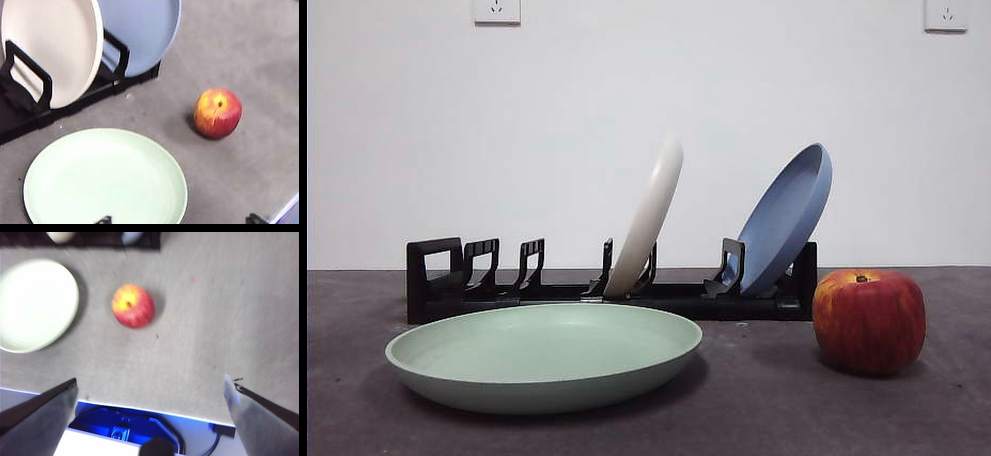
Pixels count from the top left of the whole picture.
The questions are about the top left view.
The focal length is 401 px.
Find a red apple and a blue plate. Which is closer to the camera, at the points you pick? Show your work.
Red apple: at (217, 112), depth: about 59.5 cm
Blue plate: at (138, 5), depth: about 65.9 cm
Compare the depths: 59.5 < 65.9
Closer to the camera: red apple
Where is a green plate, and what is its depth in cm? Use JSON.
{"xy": [106, 190], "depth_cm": 52.2}
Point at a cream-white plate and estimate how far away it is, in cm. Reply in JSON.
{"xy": [51, 27], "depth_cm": 58.6}
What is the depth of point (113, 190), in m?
0.524
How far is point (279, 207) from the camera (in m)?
0.569
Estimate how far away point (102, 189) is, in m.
0.520
